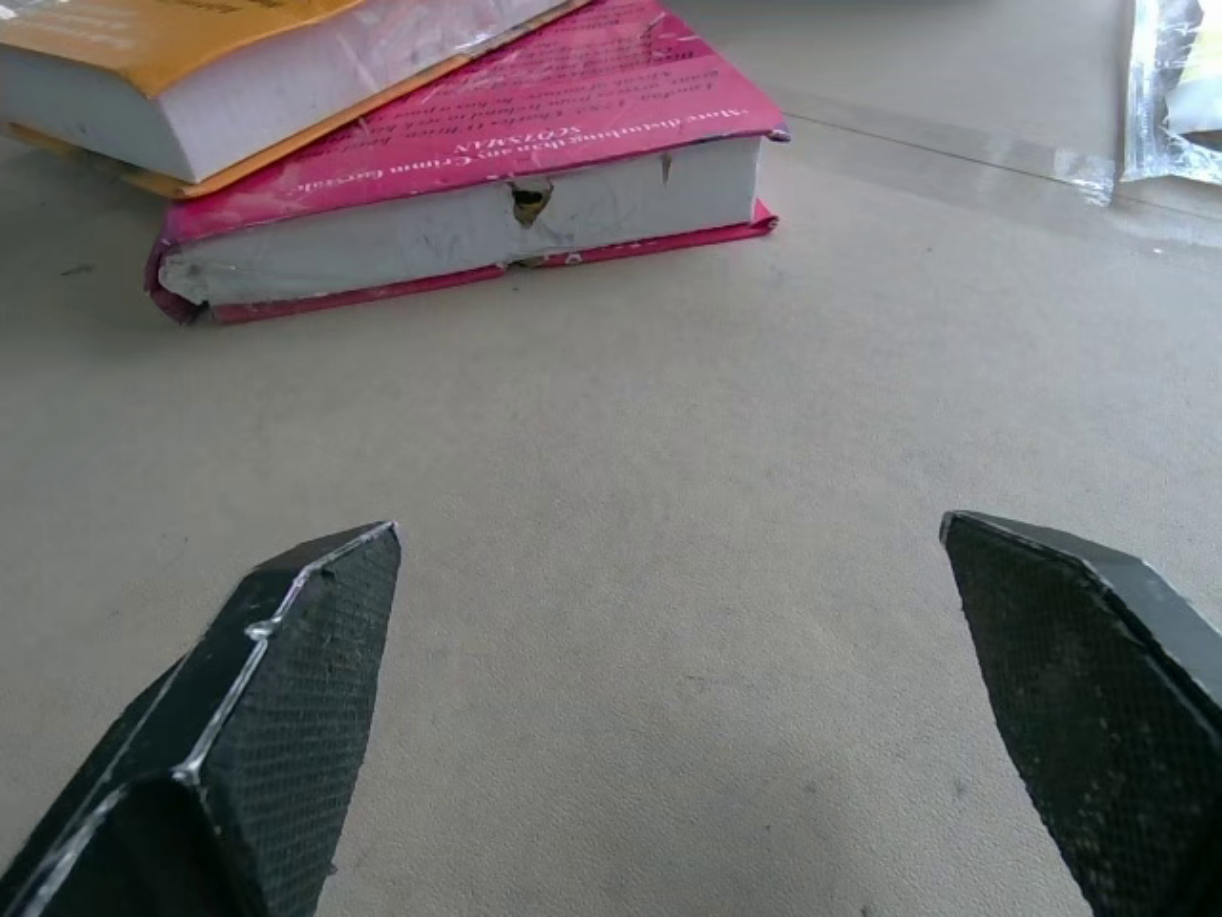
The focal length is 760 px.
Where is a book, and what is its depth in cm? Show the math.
Location: (600, 138)
Opposite edges: (206, 197), (771, 102)
Span in the image = sqrt((771 - 206)^2 + (197 - 102)^2) = 573 px
Actual span ≈ 14.8 cm
Depth = focal length * actual span / span in the image = 760 * 14.8 / 573 = 19.6 cm
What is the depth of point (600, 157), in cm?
18.8
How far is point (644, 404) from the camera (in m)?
0.163
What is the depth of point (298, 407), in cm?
16.7
